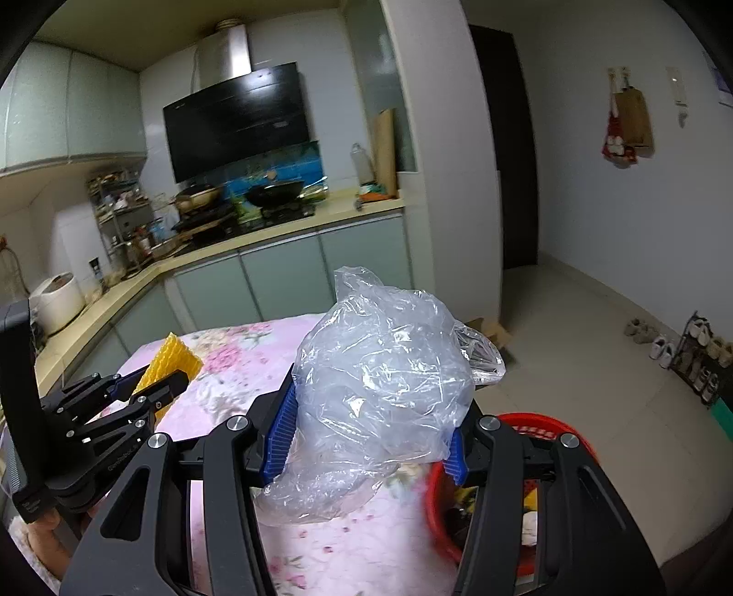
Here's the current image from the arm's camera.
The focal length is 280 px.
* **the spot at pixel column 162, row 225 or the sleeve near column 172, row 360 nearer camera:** the sleeve near column 172, row 360
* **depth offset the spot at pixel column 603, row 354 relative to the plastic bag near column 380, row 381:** 97 centimeters
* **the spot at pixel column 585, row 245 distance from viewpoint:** 155 centimeters
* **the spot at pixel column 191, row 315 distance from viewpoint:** 121 centimeters
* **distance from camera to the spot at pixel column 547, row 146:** 156 centimeters
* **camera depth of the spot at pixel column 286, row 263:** 119 centimeters
